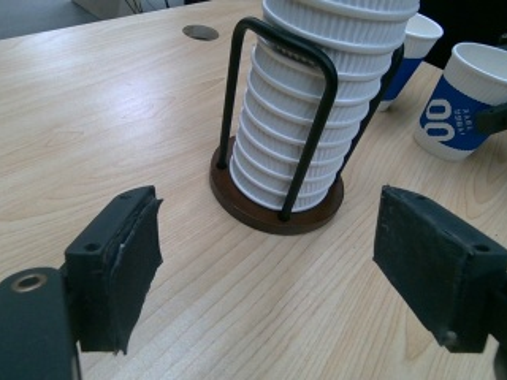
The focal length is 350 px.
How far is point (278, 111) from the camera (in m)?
0.192
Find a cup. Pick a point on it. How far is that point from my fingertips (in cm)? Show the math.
Where the fingertips would meet: pixel (261, 213), depth ≈ 11.4 cm
Cup: pixel (488, 76), depth ≈ 28.2 cm
Forward = object depth − fingertip depth = 28.2 − 11.4 = 16.8 cm
Right of the fingertips ≈ 20.3 cm
Down from the fingertips ≈ -10.2 cm
Distance = √(forward² + right² + down²) = √(16.8² + 20.3² + (-10.2)²) = 28.3 cm
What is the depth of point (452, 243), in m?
0.070
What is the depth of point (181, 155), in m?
0.286
